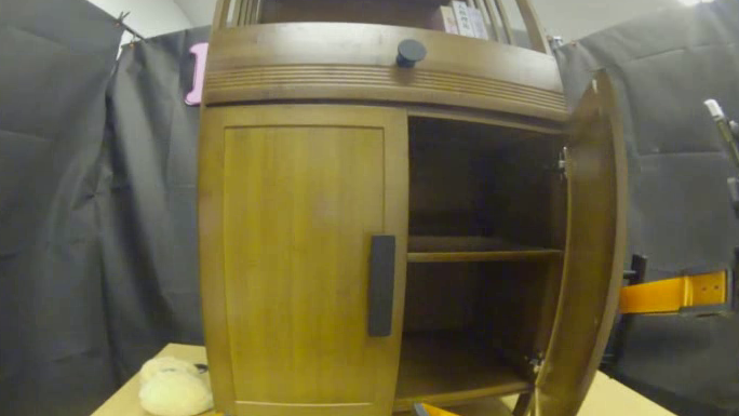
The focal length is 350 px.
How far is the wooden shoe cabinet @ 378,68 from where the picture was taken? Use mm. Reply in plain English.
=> The camera is 427 mm from the wooden shoe cabinet @ 378,68.
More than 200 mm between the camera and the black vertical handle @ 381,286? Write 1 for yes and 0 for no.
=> 1
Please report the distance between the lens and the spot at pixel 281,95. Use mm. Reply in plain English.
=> Somewhere near 409 mm.
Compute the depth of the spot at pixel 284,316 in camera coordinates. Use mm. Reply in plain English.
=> Roughly 418 mm from the viewpoint.
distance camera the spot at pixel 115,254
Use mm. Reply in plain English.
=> I'd say 943 mm.
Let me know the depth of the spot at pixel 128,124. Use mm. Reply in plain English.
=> Its depth is about 1004 mm.
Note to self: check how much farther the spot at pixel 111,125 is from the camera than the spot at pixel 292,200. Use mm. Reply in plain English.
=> The spot at pixel 111,125 is farther by 585 mm.
